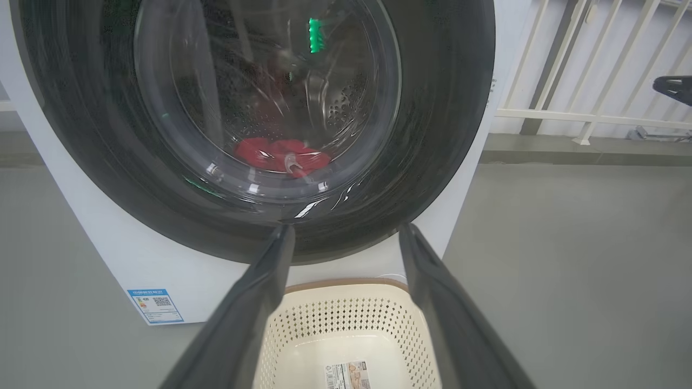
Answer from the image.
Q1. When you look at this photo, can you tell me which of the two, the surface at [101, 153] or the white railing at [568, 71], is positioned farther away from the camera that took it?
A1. the white railing at [568, 71]

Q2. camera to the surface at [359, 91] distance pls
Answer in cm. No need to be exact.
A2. 39 centimetres

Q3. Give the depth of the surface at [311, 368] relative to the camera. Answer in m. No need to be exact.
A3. 0.51 metres

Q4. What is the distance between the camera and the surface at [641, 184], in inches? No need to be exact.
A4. 47 inches

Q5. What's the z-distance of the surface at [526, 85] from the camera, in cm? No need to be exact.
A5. 137 centimetres

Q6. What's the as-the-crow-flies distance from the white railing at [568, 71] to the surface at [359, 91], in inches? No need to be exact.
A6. 61 inches

